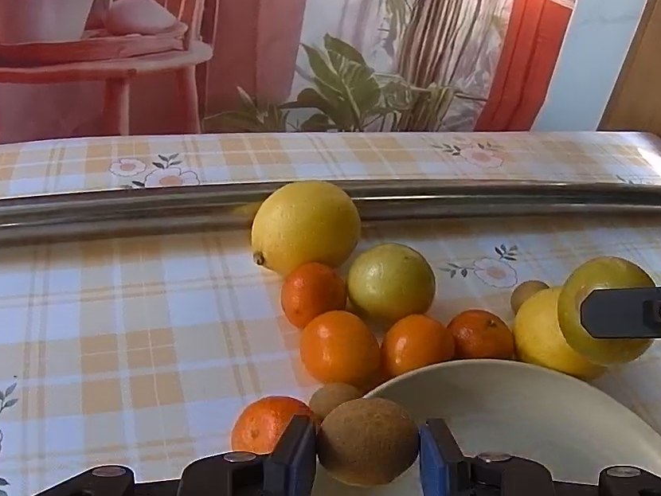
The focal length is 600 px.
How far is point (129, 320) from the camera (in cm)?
29.3
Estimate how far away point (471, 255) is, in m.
0.39
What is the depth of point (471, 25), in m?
0.74
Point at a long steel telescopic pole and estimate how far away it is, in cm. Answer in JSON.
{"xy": [232, 213], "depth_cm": 35.3}
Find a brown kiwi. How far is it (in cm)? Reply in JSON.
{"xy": [368, 440], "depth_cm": 14.2}
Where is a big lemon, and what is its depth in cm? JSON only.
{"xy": [306, 225], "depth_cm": 31.3}
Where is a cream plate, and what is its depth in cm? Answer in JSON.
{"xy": [534, 417], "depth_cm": 28.3}
